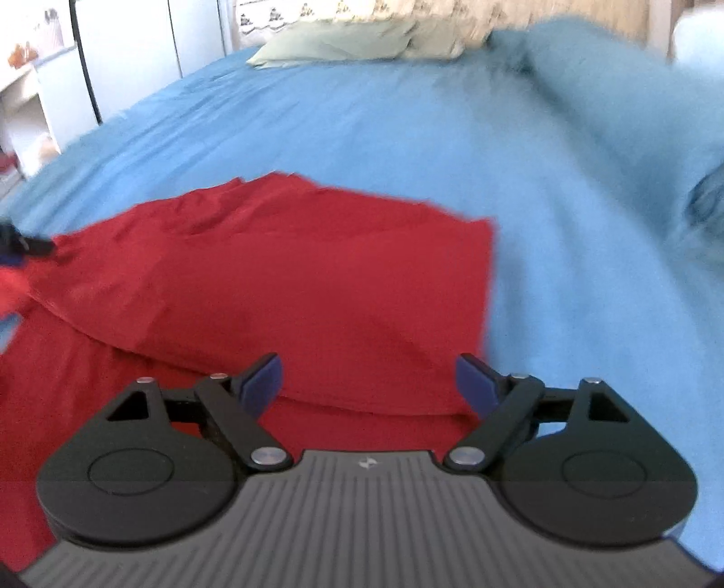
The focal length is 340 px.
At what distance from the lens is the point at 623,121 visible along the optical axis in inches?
12.09

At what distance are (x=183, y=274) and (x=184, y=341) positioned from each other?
0.07 metres

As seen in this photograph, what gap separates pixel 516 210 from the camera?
301 millimetres

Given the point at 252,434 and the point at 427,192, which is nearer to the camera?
the point at 252,434

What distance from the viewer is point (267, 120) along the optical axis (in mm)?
528

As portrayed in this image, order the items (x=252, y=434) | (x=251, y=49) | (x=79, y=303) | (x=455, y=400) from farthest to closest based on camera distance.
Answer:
1. (x=251, y=49)
2. (x=79, y=303)
3. (x=455, y=400)
4. (x=252, y=434)

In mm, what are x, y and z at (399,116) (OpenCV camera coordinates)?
(50, -308, 521)

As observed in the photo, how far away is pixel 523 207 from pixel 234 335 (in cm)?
28.2

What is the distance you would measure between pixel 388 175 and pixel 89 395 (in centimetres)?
34.3

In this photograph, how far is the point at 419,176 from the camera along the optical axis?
352mm

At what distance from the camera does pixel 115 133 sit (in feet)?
1.92

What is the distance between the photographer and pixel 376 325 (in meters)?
0.20

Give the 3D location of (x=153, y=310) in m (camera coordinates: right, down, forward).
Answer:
(-0.156, 0.011, 0.207)

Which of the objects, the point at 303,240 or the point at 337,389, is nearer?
the point at 337,389

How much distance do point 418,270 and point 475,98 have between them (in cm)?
61.1

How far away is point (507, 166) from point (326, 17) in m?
1.23

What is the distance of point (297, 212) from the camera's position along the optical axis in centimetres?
29.5

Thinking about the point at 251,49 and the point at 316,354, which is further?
the point at 251,49

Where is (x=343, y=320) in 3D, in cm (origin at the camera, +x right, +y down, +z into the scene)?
(-1.6, 1.4, 20.3)

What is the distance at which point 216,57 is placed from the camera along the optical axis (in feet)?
3.80

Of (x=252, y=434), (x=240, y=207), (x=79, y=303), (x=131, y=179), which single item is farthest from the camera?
(x=131, y=179)

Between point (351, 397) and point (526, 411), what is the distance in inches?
4.18

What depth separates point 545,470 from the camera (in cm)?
5.1
